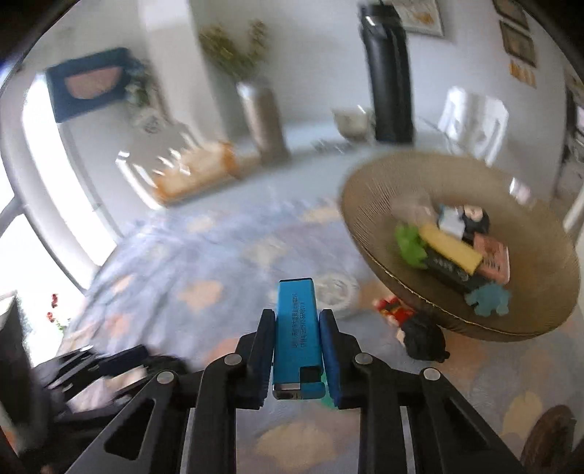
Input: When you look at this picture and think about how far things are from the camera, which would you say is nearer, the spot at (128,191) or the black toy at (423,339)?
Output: black toy at (423,339)
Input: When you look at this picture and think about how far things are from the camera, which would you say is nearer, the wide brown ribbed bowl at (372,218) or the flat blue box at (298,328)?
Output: flat blue box
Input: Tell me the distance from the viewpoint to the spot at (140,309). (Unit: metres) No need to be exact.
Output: 0.23
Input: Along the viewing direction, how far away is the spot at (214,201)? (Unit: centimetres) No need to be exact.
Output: 39
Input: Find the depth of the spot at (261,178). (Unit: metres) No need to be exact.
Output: 0.42
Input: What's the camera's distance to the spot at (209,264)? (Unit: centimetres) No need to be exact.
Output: 27
